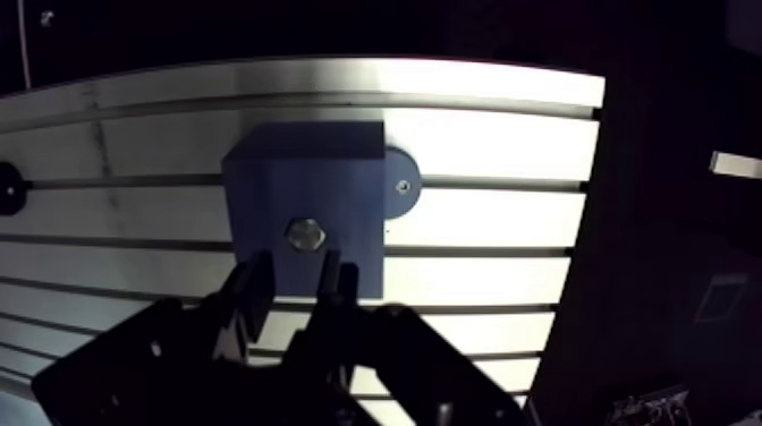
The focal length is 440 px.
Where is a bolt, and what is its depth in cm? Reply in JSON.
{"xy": [305, 233], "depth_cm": 20.0}
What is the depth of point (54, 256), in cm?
29.7
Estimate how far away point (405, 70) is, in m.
0.233
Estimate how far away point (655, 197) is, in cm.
128.6
